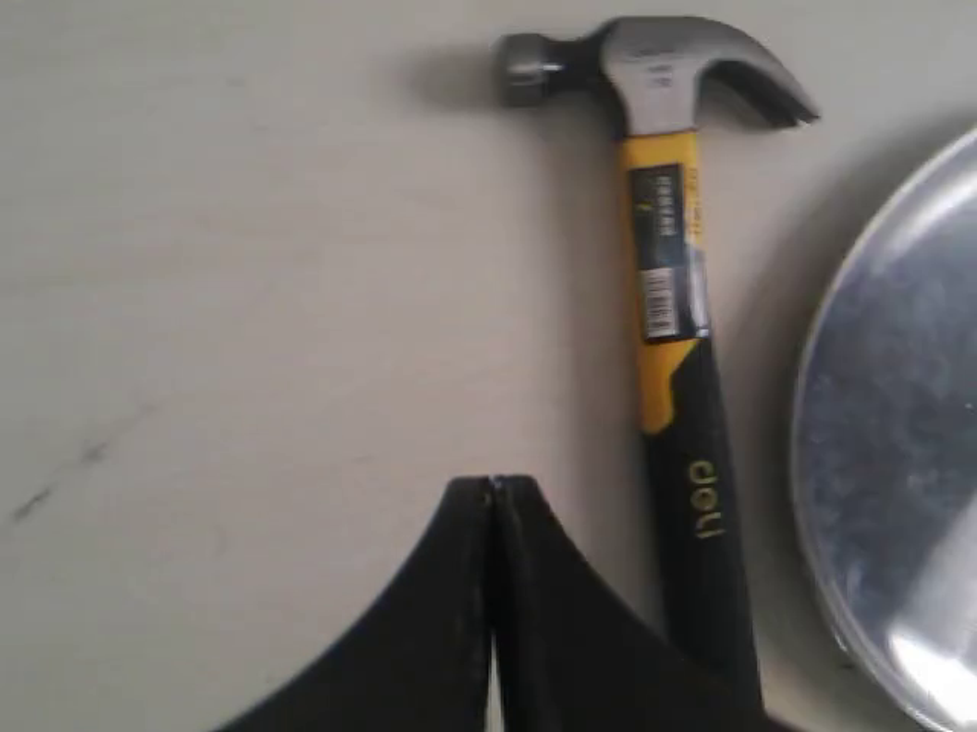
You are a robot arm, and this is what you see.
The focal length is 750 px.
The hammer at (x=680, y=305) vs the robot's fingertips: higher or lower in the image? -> higher
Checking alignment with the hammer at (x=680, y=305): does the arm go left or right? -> right
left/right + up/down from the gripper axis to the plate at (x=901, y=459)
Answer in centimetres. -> right: 16.0 cm and down: 7.8 cm
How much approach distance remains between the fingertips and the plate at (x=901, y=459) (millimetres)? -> 158 mm
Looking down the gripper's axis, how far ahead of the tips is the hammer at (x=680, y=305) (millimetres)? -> 141 mm
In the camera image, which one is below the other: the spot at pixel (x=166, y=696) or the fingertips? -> the spot at pixel (x=166, y=696)
